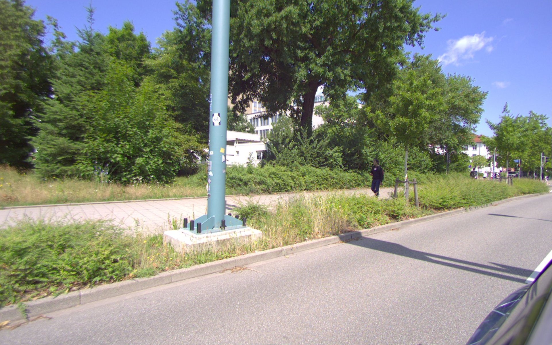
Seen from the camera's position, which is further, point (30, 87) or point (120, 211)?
point (30, 87)

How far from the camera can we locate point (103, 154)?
36.6 feet

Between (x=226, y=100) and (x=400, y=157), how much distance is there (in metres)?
19.9

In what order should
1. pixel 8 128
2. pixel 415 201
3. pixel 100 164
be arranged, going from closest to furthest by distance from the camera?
1. pixel 415 201
2. pixel 100 164
3. pixel 8 128

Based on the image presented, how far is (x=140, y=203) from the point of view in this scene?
9.15 meters

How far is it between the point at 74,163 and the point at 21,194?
3.24 m

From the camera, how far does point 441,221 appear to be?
8440mm

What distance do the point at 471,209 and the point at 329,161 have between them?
6.99 metres

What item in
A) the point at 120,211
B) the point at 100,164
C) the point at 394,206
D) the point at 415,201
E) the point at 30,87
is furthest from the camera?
the point at 30,87

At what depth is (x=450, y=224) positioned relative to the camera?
809cm

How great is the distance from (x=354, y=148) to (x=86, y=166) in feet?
50.1

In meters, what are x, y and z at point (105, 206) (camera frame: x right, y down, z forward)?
(-4.88, 1.05, 8.36)

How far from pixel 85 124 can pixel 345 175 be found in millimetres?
13301

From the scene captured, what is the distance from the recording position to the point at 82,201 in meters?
8.84

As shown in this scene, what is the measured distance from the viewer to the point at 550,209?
11.7m

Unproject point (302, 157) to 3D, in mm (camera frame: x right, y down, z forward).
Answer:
(1709, -647, 16293)

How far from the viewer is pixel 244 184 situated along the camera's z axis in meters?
12.7

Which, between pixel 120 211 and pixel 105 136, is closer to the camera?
pixel 120 211

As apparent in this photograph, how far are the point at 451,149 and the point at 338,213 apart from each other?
29696 millimetres

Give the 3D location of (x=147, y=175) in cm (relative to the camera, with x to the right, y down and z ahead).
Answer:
(-541, 27, 1232)

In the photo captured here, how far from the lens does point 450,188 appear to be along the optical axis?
11426 millimetres

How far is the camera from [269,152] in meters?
18.7

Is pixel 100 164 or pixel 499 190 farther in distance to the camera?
pixel 499 190
